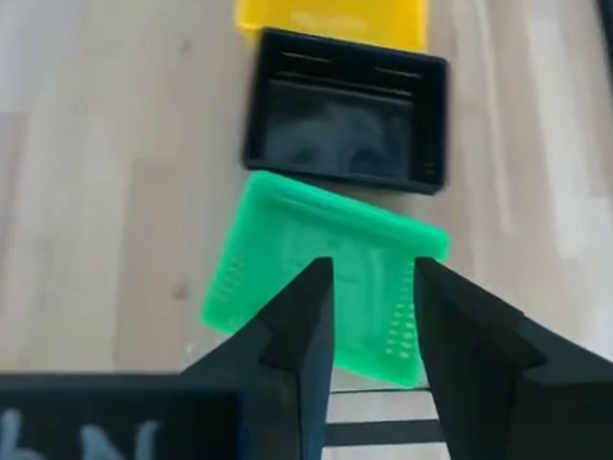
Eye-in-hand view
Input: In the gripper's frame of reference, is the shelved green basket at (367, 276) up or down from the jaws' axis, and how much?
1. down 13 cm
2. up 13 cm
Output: 1
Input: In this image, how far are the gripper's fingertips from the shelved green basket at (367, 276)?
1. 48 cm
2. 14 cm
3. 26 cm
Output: 3
